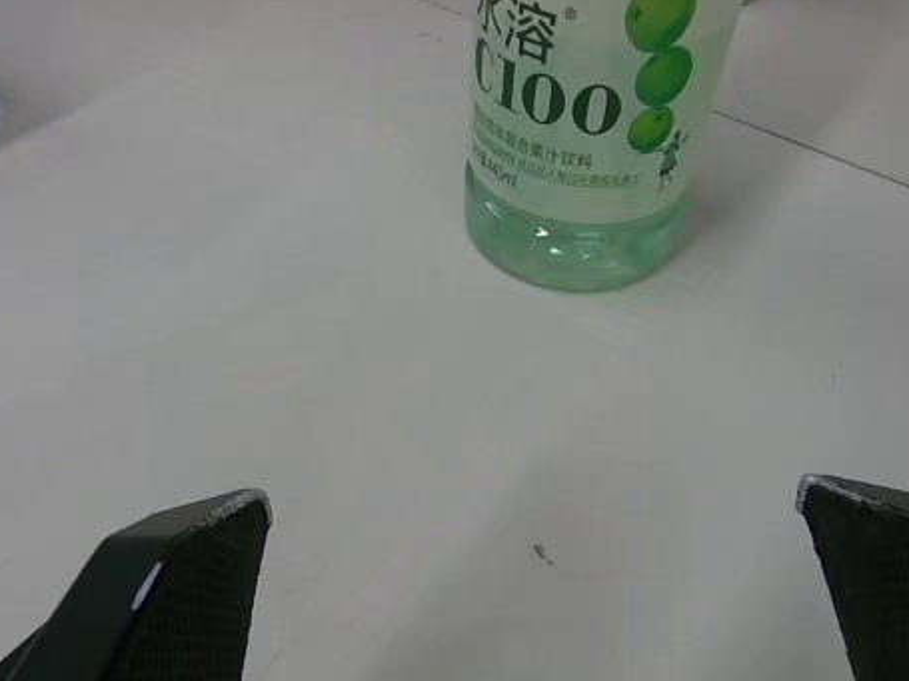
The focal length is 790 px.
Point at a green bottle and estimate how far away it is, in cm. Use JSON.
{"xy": [596, 68], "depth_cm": 17.3}
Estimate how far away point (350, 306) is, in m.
0.21
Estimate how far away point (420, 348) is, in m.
0.20
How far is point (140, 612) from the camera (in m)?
0.07
